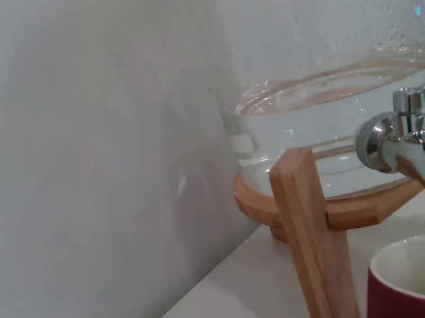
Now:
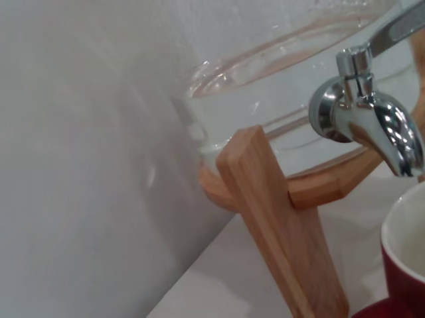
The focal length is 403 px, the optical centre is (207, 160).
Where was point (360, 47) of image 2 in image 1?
[416, 89]
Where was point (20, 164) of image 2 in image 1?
[70, 155]
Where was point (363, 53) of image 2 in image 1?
[419, 94]
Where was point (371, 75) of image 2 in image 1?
[422, 115]
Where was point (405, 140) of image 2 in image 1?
out of view
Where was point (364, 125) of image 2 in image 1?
[412, 158]
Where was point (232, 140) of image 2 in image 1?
[284, 156]
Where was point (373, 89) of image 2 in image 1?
[423, 128]
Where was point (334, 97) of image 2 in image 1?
[383, 130]
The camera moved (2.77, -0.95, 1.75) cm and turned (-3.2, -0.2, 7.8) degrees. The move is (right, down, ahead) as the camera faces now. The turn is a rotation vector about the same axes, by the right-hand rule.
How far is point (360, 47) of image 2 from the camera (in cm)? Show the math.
Same point in image 1: (416, 89)
Lens distortion: small
Without the rotation = (416, 89) rotated by (3.2, 0.2, -7.8) degrees = (407, 37)
Parallax in x = 407 - 360 = 47 px
Pixels from centre = 407 - 207 = 200 px
Depth = (focal length * move right - pixels from centre * move ahead) / parallax = (403 * 2.77 - 200 * 1.75) / 47 = (1116.31 - 350) / 47 = 766.31 / 47 = 16.3 cm
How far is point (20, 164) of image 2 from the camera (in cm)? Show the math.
Same point in image 1: (70, 155)
Lens distortion: small
Without the rotation = (70, 155) rotated by (3.2, 0.2, -7.8) degrees = (70, 151)
Parallax in x = 70 - 20 = 50 px
Pixels from centre = 70 - 207 = -137 px
Depth = (focal length * move right - pixels from centre * move ahead) / parallax = (403 * 2.77 - (-137) * 1.75) / 50 = (1116.31 - (-239.75)) / 50 = 1356.06 / 50 = 27.1 cm
